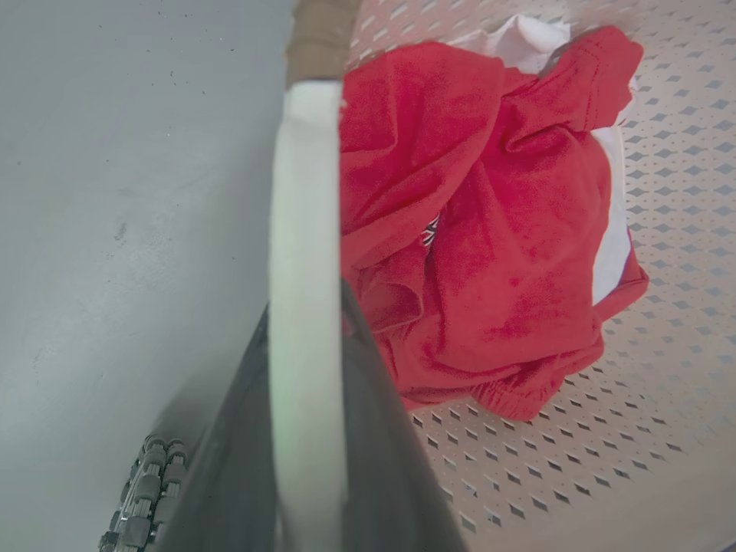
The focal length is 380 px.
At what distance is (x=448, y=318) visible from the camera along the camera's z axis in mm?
208

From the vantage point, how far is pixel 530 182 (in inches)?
8.34

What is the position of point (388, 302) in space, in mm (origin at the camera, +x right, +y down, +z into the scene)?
(10, 14, 207)

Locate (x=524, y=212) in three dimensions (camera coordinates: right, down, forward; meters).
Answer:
(0.083, -0.034, 0.212)

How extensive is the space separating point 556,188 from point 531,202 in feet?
0.052

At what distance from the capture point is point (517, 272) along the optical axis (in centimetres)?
21.3

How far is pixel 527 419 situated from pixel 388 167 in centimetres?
18.6

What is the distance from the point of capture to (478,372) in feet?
0.779

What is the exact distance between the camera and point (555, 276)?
0.744 ft

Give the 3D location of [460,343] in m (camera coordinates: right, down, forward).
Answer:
(0.050, 0.036, 0.215)

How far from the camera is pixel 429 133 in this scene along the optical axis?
194 mm

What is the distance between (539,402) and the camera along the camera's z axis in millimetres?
259

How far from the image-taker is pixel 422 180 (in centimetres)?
19.3

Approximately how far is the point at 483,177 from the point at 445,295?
6.5 cm

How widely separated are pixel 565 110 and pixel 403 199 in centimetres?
11.2

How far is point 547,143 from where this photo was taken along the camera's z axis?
0.720ft

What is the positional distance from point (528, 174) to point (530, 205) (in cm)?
1.7
